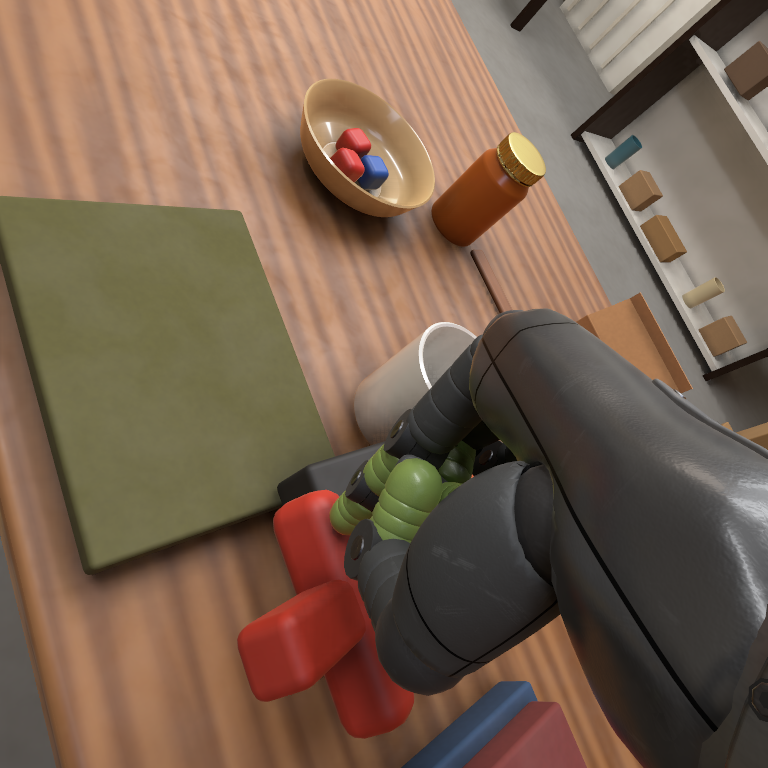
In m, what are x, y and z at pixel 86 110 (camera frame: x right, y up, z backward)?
(-0.245, 0.225, -0.447)

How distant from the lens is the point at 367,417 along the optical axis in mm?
461

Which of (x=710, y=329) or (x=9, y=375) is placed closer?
(x=9, y=375)

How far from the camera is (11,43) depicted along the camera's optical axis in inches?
16.99

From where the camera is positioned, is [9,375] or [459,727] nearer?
[9,375]

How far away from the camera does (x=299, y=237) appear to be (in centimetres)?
52.9

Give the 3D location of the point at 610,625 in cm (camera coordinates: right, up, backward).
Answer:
(3.0, -3.2, -7.3)

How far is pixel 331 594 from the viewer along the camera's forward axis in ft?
0.577

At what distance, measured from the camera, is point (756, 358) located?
2.904 metres

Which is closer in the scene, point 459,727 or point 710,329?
point 459,727

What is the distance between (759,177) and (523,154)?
3309 millimetres

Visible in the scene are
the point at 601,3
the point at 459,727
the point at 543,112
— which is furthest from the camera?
the point at 601,3

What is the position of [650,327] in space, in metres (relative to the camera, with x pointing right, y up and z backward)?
(0.318, 0.067, -0.648)

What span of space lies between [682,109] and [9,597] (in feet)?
13.067

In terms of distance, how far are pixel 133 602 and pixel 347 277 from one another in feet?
1.126

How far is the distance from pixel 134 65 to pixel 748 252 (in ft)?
11.814

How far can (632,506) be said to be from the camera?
0.253 feet

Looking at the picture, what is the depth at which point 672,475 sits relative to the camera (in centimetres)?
7.6

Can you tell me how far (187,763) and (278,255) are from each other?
1.273ft

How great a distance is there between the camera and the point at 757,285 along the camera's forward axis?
3.168m

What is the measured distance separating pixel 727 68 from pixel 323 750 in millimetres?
3633

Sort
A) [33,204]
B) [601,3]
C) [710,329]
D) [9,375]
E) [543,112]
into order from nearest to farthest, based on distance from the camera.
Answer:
[9,375], [33,204], [710,329], [543,112], [601,3]

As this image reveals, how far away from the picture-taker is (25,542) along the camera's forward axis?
30.7 centimetres
